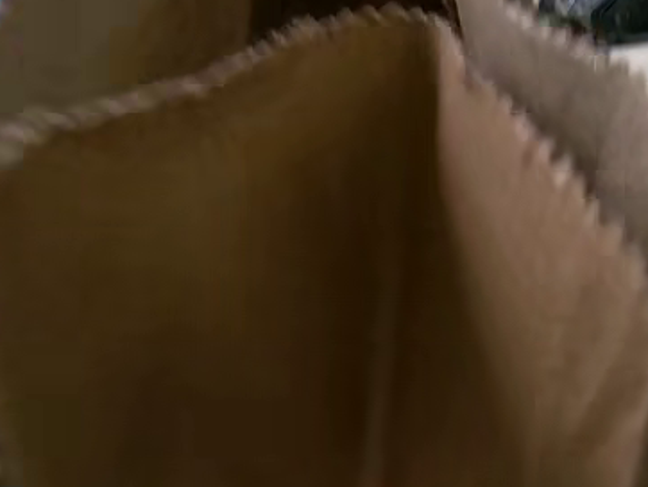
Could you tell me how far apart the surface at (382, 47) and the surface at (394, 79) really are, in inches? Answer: 0.1 inches
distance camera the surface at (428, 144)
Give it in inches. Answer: 2.5 inches
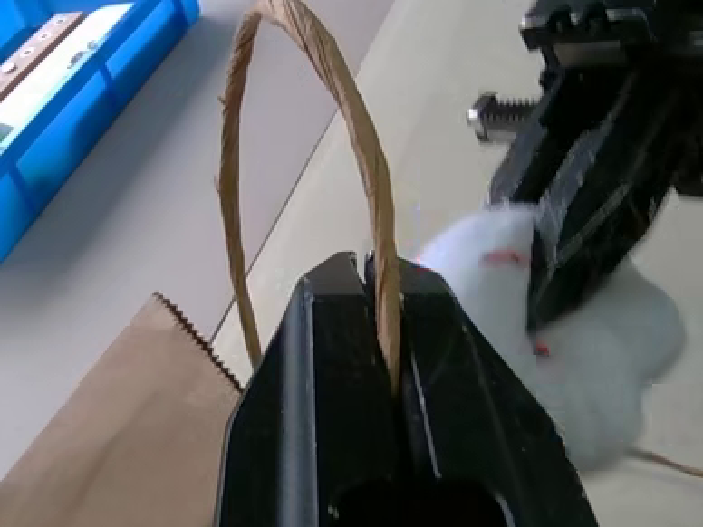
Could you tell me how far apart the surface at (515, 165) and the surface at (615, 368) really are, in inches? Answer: 2.2 inches
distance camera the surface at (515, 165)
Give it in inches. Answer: 7.1 inches
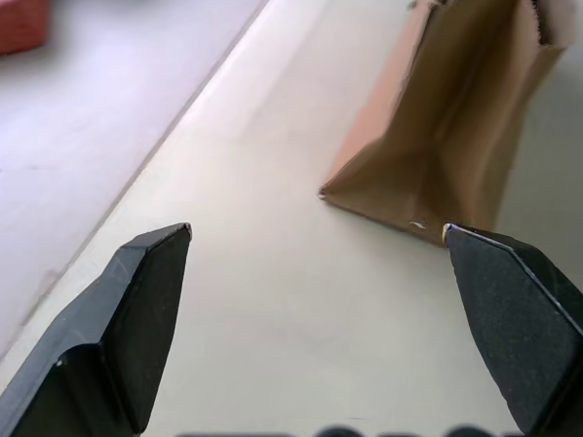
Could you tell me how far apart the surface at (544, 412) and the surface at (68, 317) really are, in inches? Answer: 3.2 inches
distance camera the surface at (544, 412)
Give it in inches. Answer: 2.6 inches
